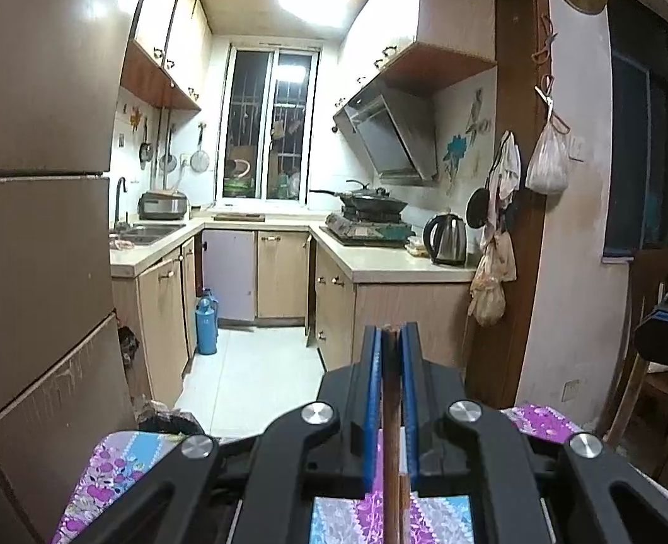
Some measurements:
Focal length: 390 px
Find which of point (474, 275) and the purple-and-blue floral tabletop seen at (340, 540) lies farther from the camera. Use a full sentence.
Measured from the camera, the farther of point (474, 275) and the purple-and-blue floral tabletop seen at (340, 540) is point (474, 275).

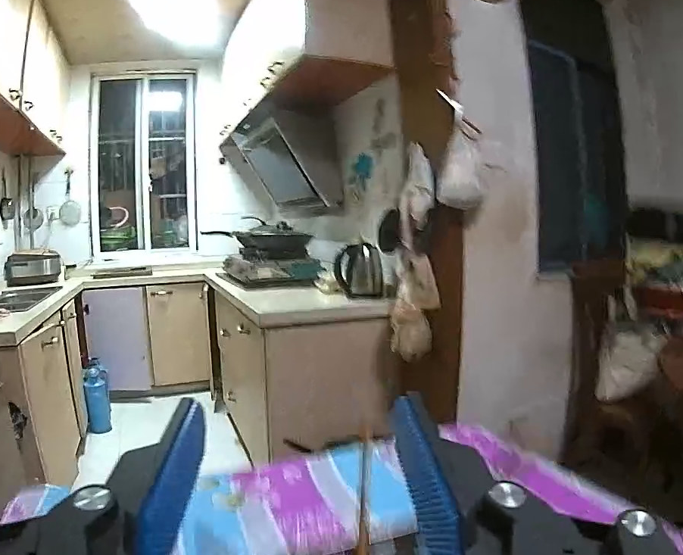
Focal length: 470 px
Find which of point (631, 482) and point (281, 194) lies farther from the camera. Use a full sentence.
Measured from the camera, the farther of point (631, 482) and point (281, 194) is point (281, 194).

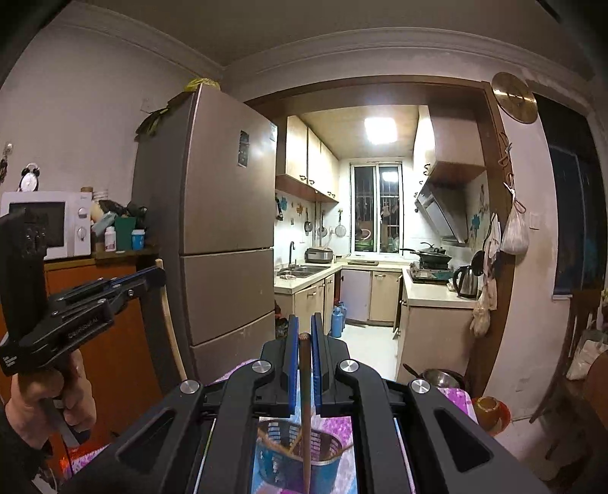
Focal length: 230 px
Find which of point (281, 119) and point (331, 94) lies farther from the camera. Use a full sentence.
Measured from the camera, the farther of point (281, 119) and point (331, 94) is point (281, 119).

